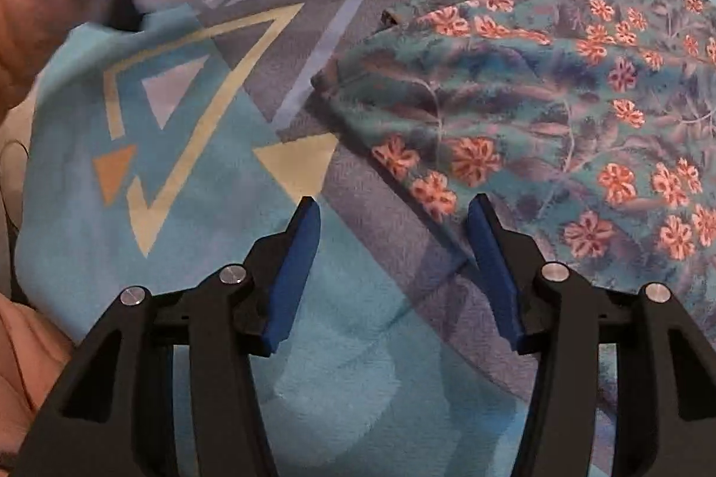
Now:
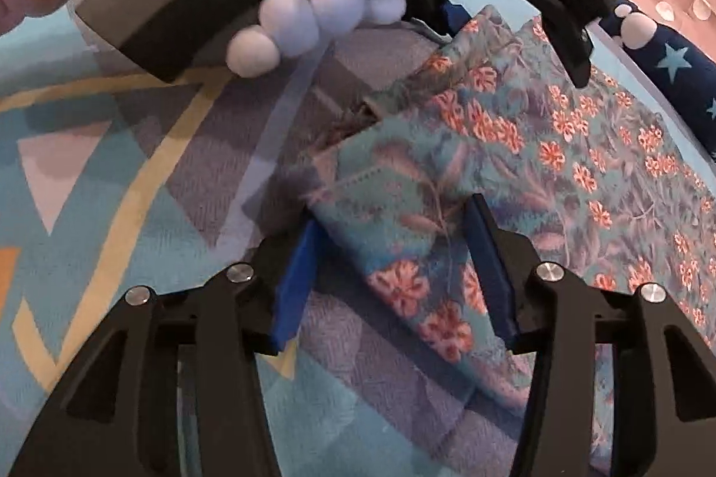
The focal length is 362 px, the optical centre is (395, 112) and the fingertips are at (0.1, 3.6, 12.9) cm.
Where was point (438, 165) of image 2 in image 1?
[426, 66]
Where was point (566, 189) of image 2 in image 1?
[588, 86]
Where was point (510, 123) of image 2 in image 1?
[534, 32]
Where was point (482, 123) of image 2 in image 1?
[496, 32]
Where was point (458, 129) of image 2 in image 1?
[456, 35]
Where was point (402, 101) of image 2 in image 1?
[420, 11]
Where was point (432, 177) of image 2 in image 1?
[421, 75]
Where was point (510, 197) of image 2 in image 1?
[507, 88]
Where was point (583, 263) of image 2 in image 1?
[590, 150]
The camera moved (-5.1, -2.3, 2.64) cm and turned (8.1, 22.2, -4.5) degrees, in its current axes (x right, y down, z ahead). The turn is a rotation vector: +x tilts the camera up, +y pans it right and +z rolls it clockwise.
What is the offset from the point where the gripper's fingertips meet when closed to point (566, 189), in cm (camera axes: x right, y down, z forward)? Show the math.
Match in image 1: (588, 86)
Lens distortion: large, but it has little effect on this depth
Corrected for the turn = (588, 86) rotated by (-8.1, -22.2, 4.5) degrees = (432, 146)
Parallax in x = 432 − 566 = -134 px
Pixels from centre = 432 − 395 = 37 px
Depth = (focal length × move right − pixels from centre × move ahead) ÷ parallax = (362 × (-5.1) − 37 × 2.64) ÷ (-134) = (-1846.2 − 97.68) ÷ (-134) = -1943.88 ÷ (-134) = 14.5 cm
Right of the camera ≈ 7.5 cm
Down from the camera ≈ 3.4 cm
Offset = (right, down, depth) − fingertips = (7.5, 3.4, 14.5) − (0.1, 3.6, 12.9) = (7.4, -0.2, 1.6) cm
Between the fingers? no
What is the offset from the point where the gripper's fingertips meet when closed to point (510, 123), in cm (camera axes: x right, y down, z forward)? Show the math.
Match in image 1: (534, 32)
Lens distortion: small
Corrected for the turn = (534, 32) rotated by (-8.1, -22.2, 4.5) degrees = (390, 93)
Parallax in x = 390 − 510 = -120 px
Pixels from centre = 390 − 395 = -5 px
Depth = (focal length × move right − pixels from centre × move ahead) ÷ parallax = (362 × (-5.1) − (-5) × 2.64) ÷ (-120) = (-1846.2 − (-13.2)) ÷ (-120) = -1833 ÷ (-120) = 15.3 cm
Right of the camera = (x − centre x) × depth ÷ focal length = (510 − 395) × 15.3 ÷ 362 = 4.9 cm
Down from the camera = (y − centre y) × depth ÷ focal length = (123 − 112) × 15.3 ÷ 362 = 0.5 cm
Offset = (right, down, depth) − fingertips = (4.9, 0.5, 15.3) − (0.1, 3.6, 12.9) = (4.8, -3.1, 2.4) cm
Between the fingers? no
